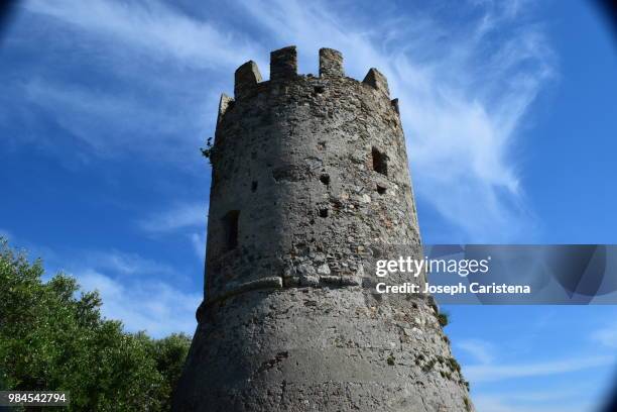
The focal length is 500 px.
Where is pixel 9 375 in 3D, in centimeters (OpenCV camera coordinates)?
(-634, 358, 1070)

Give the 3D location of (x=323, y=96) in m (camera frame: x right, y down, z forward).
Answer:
(0.28, -2.11, 9.74)

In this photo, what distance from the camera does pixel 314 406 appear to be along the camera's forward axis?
674 cm

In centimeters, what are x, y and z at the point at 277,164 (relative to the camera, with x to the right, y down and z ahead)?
(-55, -75, 901)

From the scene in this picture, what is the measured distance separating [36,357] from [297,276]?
22.9 feet

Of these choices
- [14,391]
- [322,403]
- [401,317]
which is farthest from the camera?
[14,391]

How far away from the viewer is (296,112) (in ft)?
31.1

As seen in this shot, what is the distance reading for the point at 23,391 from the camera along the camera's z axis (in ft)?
34.4

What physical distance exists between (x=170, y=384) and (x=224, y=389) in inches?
502

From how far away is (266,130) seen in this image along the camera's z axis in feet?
31.1

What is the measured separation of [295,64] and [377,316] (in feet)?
17.3

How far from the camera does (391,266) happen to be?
8.52 metres

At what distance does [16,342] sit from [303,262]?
7459 millimetres

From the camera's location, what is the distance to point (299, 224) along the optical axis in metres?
8.39

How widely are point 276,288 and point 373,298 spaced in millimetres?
1551

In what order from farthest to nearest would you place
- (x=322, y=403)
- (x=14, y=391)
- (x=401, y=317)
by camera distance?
(x=14, y=391) > (x=401, y=317) > (x=322, y=403)

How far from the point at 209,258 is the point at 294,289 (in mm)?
2278

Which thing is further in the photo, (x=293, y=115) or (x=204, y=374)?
(x=293, y=115)

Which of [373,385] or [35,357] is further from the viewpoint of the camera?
[35,357]

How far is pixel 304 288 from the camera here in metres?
7.91

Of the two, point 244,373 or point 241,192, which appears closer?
point 244,373

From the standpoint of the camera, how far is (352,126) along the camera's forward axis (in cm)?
955

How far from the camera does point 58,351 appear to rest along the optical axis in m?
12.0
